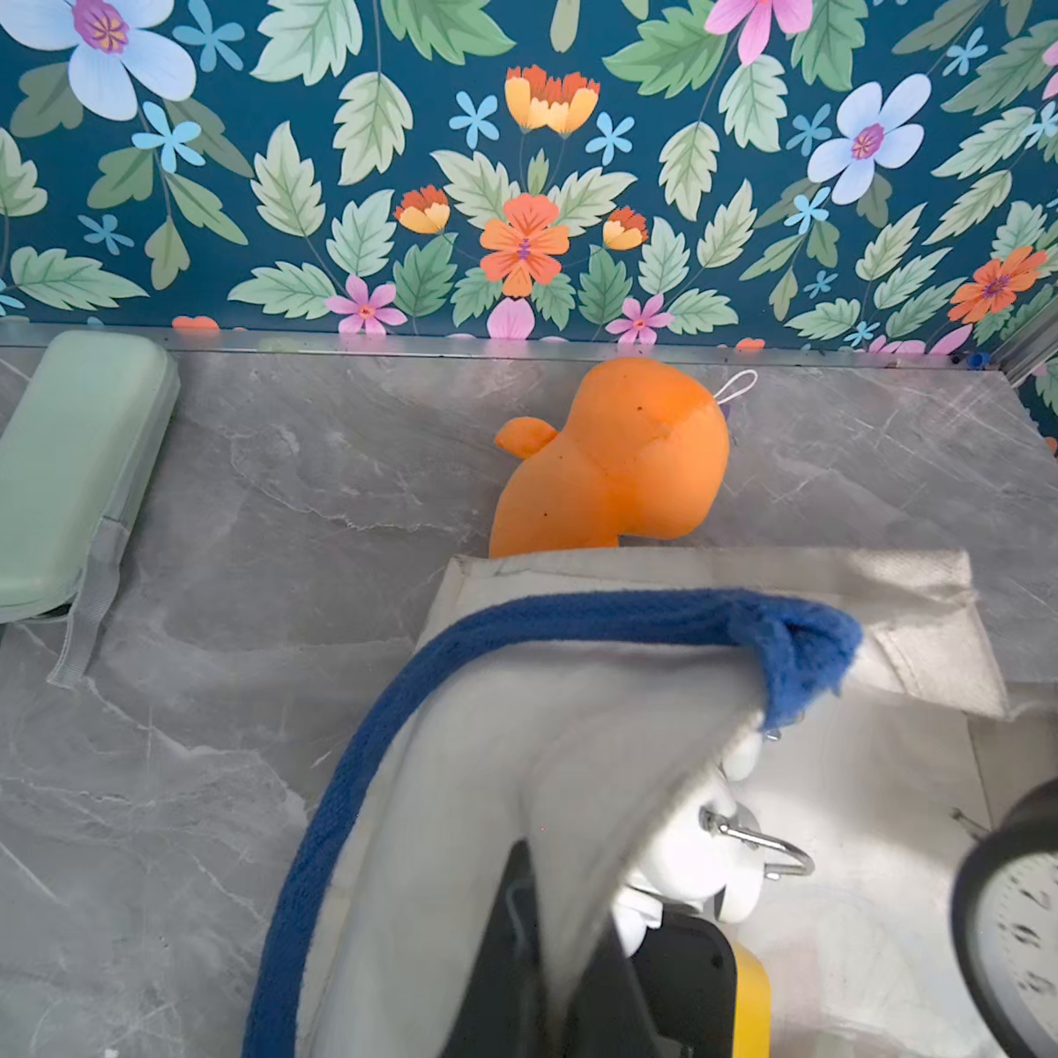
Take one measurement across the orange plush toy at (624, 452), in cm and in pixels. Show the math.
Actual size ≈ 13.9 cm
Endpoints: (523, 461), (728, 443)
Size in pixels = √((728 - 523)² + (461 - 443)²) = 206 px
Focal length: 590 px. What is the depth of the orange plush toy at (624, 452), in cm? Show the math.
Distance = focal length × actual size / size in pixels = 590 × 13.9 / 206 = 39.8 cm
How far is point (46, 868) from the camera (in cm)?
28.8
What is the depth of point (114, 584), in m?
0.340
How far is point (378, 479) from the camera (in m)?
0.426
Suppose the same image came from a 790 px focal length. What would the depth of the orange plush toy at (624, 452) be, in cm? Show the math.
Distance = focal length × actual size / size in pixels = 790 × 13.9 / 206 = 53.3 cm
